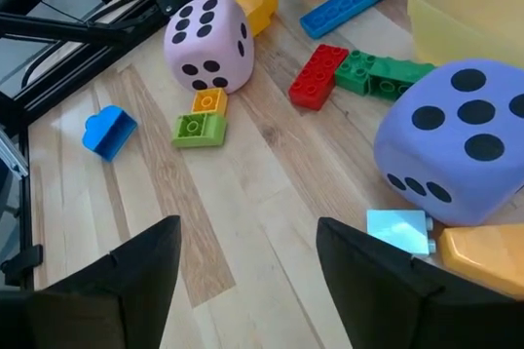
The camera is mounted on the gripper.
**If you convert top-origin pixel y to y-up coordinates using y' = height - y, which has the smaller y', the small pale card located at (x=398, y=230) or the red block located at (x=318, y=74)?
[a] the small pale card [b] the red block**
[a] the small pale card

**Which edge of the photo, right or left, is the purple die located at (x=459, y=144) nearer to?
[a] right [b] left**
[a] right

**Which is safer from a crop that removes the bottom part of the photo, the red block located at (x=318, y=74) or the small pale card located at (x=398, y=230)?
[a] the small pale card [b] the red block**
[b] the red block

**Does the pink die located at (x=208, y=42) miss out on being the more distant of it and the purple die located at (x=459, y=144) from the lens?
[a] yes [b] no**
[b] no

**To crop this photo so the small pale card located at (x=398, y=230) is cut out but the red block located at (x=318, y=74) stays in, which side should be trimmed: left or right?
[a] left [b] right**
[b] right

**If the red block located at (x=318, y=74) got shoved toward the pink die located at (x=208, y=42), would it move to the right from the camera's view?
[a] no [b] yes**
[a] no

